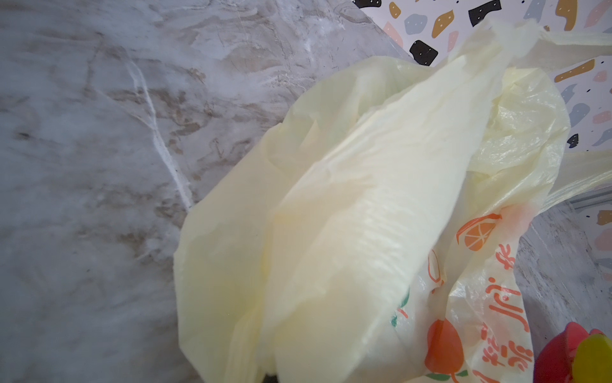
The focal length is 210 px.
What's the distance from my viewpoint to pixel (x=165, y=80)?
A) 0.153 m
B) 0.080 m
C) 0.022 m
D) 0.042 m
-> A
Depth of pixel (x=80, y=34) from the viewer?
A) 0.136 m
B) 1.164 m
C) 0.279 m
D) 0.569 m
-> A
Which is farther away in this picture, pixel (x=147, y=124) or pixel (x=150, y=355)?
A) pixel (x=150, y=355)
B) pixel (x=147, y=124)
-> B
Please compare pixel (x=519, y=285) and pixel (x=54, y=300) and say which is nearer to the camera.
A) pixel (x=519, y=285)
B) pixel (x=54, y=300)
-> B
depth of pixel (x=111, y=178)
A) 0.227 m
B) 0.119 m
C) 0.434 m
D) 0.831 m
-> B
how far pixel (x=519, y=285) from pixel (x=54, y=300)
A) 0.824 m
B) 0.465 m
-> B
